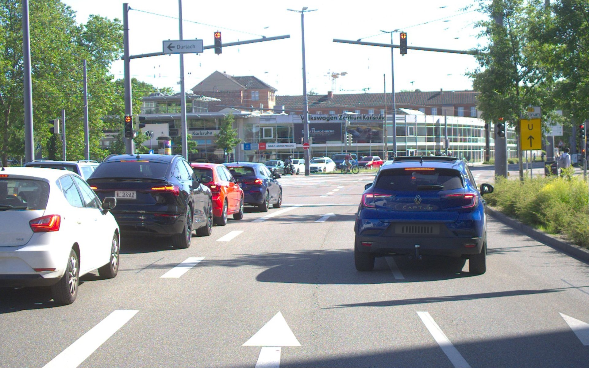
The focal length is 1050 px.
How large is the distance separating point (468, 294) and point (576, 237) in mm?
7419

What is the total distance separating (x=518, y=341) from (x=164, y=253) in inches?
360

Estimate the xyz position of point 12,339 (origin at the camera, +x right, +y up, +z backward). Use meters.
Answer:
(-2.37, -1.34, -8.91)

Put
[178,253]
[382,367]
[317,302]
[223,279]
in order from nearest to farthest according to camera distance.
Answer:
[382,367]
[317,302]
[223,279]
[178,253]

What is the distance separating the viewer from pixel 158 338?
917 cm

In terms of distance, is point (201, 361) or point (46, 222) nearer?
point (201, 361)

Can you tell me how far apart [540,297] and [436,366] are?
4366 mm

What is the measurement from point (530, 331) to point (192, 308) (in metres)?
3.47

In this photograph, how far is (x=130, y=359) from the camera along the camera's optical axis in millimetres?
8212

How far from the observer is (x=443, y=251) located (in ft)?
44.6

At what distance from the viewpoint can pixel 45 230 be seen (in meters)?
10.7

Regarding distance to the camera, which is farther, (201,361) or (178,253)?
(178,253)

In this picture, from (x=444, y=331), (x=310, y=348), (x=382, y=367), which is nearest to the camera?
(x=382, y=367)

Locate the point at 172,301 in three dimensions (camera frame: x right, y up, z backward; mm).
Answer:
(-1312, -1316, -11502)

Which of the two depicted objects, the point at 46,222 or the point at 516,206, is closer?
the point at 46,222

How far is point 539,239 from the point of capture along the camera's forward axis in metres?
20.0

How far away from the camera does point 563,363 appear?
8.18 m

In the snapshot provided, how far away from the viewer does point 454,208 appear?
539 inches

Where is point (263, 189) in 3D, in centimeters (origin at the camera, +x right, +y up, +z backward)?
(-82, -25, -2989)

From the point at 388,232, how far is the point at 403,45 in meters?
26.1

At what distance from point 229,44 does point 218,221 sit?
18.6m

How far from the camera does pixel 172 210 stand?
680 inches

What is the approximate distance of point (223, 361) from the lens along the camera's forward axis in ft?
26.6
